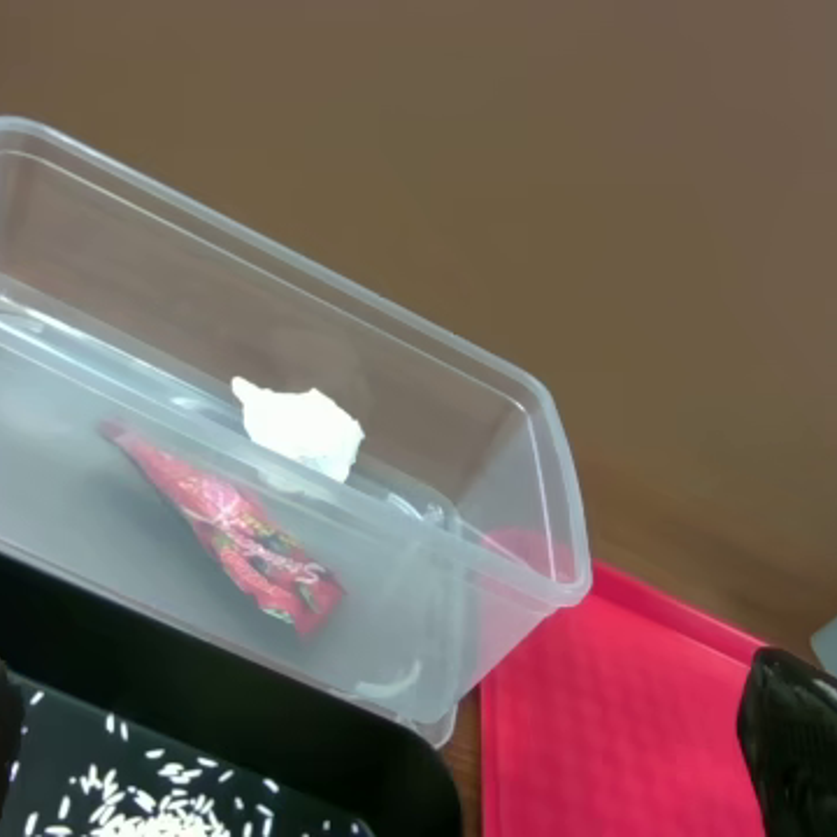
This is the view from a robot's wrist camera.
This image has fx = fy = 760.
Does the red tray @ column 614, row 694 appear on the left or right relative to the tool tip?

right

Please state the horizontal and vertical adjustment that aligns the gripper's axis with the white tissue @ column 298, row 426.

4.1 centimetres to the left / 9.6 centimetres down

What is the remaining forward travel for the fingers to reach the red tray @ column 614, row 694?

22.1 centimetres

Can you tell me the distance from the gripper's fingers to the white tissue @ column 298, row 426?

28.6 centimetres

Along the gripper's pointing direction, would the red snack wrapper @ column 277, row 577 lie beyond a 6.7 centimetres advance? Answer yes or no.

yes

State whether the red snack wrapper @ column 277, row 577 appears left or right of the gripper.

left

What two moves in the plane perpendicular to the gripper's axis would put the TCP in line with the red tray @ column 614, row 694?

12.2 centimetres to the right / 23.0 centimetres down

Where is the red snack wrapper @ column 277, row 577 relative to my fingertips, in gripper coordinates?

3.8 centimetres to the left / 10.5 centimetres down / 15.6 centimetres forward

